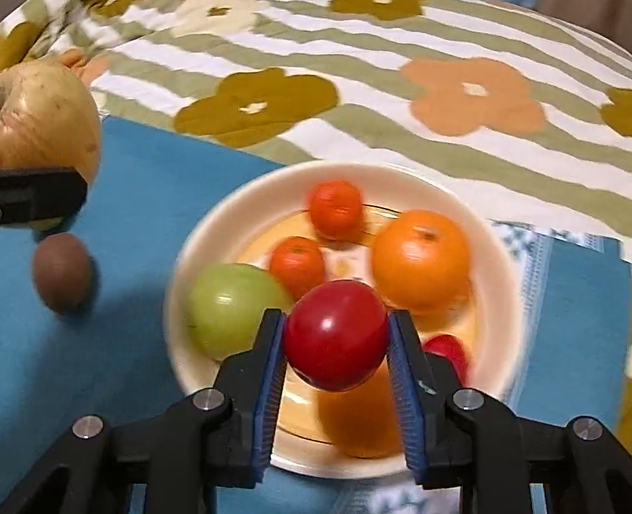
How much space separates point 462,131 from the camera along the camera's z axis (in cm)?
60.9

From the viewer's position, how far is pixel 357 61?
0.729 meters

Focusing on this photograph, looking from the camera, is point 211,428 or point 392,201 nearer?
point 211,428

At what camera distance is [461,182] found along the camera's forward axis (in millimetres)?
549

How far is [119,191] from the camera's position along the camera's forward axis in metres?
0.323

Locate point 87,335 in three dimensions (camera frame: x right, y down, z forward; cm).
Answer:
(-15.8, 5.7, 24.4)

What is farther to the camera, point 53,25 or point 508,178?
point 53,25

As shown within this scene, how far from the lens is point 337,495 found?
0.184 m

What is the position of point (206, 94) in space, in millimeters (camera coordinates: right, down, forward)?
(-221, -317, 732)

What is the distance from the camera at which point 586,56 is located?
0.717m

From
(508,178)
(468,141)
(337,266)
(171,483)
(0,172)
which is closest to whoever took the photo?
(171,483)

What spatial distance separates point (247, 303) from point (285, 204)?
0.339ft

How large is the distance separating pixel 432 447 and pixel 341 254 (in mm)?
200

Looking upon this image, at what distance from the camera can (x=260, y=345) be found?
0.099 m

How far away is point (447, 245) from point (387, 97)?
534 mm

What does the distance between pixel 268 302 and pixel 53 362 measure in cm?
17.5

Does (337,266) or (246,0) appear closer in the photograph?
(337,266)

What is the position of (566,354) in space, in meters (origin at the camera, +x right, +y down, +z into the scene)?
(0.151, 0.063, 0.206)

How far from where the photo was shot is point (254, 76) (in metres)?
0.735

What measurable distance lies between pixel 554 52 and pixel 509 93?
252 mm

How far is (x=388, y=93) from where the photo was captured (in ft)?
2.177

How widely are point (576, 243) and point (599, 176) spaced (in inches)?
14.85

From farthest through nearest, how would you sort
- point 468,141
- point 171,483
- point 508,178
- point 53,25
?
point 53,25 > point 468,141 > point 508,178 > point 171,483
